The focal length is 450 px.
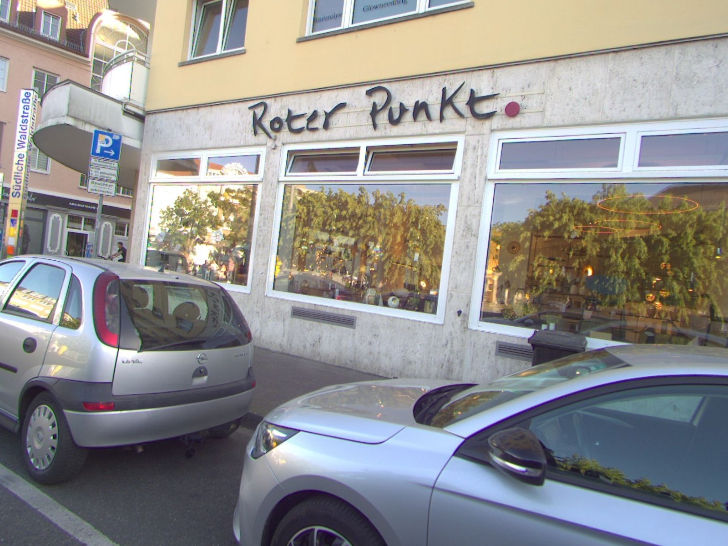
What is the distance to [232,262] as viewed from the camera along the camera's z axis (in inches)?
330

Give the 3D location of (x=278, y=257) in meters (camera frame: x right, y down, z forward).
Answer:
(-1.51, -0.26, 7.83)

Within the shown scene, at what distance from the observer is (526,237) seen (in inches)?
436

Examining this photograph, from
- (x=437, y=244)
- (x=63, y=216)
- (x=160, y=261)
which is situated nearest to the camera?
(x=160, y=261)

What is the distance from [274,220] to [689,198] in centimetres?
612

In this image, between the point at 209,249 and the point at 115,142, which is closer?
the point at 115,142

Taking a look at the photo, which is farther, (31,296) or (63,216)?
(63,216)

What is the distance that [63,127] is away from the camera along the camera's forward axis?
870cm

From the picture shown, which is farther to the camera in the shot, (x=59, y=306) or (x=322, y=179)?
(x=322, y=179)

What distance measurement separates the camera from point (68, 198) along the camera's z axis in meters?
23.5

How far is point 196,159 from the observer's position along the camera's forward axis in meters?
9.03

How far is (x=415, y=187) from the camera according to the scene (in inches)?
273

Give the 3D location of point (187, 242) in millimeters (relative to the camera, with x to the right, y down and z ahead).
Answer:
(-3866, -641, 9706)

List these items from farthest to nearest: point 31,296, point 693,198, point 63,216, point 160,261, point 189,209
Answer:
point 63,216
point 189,209
point 160,261
point 693,198
point 31,296

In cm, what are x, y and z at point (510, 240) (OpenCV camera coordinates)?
(361, -78, 1125)

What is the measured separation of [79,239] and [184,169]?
20.8 metres

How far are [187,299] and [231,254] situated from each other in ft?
18.2

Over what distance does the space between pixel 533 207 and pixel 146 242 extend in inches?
353

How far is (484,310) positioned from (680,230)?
8.34 metres

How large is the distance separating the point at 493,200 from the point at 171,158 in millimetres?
6775

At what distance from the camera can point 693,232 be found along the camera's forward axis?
1138 centimetres

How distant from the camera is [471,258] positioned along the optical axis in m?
6.18

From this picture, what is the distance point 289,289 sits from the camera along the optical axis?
8564 mm
